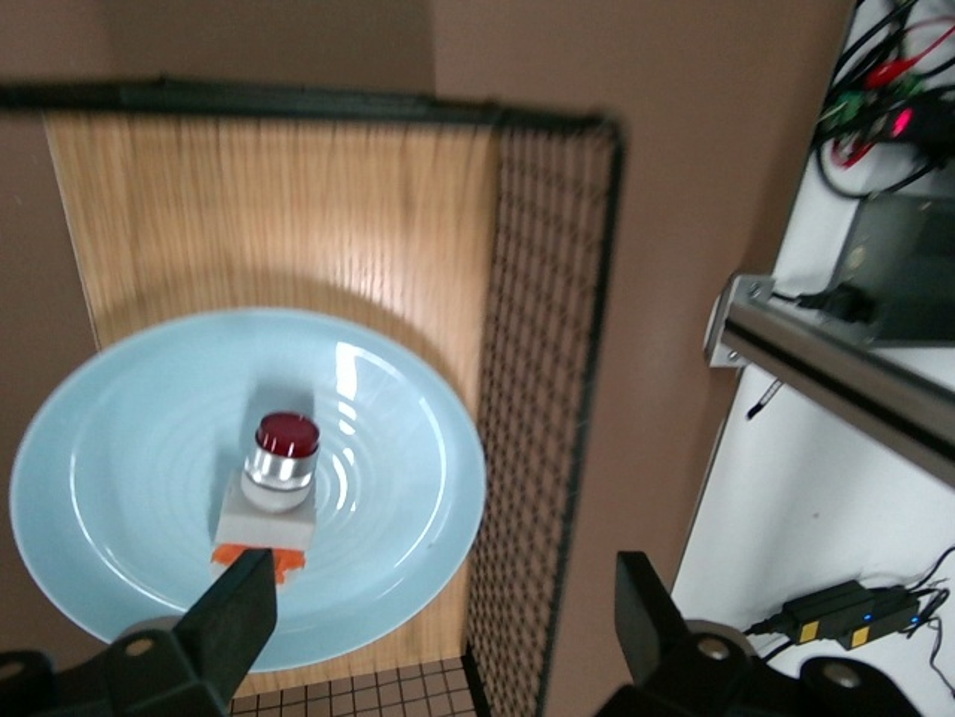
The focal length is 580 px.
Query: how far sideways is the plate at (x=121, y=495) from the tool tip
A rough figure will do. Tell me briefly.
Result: About 14 centimetres to the left.
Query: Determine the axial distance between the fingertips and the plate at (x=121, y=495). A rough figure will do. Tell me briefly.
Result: Something like 8 centimetres.
